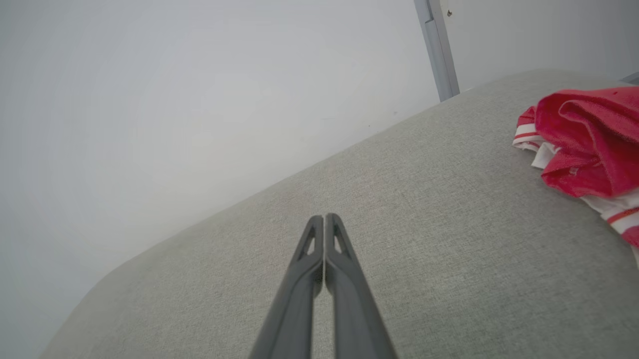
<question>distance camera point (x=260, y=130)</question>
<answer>565 mm</answer>
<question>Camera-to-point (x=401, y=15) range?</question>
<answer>484 mm</answer>
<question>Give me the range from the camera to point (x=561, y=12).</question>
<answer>495 mm</answer>
